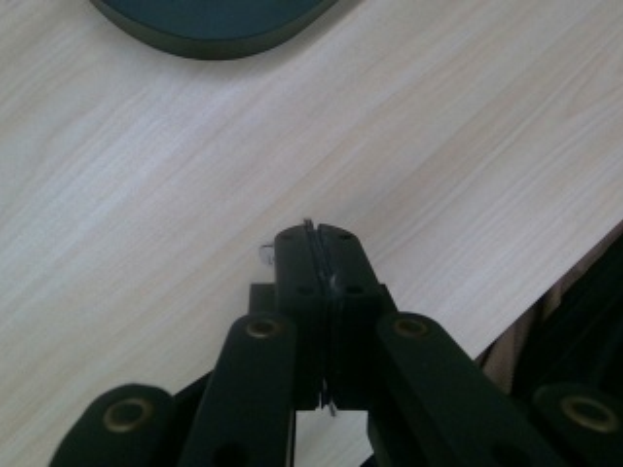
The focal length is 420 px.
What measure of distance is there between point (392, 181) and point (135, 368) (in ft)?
0.553

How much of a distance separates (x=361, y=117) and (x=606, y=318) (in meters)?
0.243

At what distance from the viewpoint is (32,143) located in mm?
192

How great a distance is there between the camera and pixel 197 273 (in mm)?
215

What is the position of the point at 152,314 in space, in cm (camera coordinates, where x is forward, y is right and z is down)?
(21.2, -8.2, 4.2)

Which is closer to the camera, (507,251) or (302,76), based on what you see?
(302,76)

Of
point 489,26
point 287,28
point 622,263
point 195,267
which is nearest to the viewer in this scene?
point 287,28

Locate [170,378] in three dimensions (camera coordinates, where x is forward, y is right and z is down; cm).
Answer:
(21.7, -7.5, 7.7)

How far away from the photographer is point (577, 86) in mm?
252

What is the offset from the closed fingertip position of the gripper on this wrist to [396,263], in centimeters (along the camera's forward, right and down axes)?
(12.4, 4.7, 0.9)

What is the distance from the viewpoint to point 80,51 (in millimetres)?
193

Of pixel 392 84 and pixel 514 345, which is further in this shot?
pixel 514 345

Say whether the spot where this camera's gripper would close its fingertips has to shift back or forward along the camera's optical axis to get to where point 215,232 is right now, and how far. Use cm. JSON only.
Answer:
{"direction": "forward", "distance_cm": 10.1}

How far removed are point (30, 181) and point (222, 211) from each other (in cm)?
9.5

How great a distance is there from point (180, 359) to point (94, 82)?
0.478ft

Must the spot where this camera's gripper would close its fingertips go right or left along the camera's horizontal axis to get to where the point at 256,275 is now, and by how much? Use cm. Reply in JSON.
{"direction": "left", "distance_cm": 2.9}

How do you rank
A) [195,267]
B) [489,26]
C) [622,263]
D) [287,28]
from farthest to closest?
[622,263], [489,26], [195,267], [287,28]

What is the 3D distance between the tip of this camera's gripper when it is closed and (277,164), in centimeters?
11.5

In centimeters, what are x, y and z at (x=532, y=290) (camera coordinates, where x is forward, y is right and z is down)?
(25.6, 12.7, 3.3)

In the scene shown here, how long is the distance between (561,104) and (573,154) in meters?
0.030

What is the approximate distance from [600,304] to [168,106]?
0.327m

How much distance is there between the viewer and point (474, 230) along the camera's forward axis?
246 millimetres

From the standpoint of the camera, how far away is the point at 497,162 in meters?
0.246

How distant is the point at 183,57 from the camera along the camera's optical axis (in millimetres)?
204

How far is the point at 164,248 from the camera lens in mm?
210

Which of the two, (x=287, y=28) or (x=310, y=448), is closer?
(x=287, y=28)

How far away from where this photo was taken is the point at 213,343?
8.68 inches
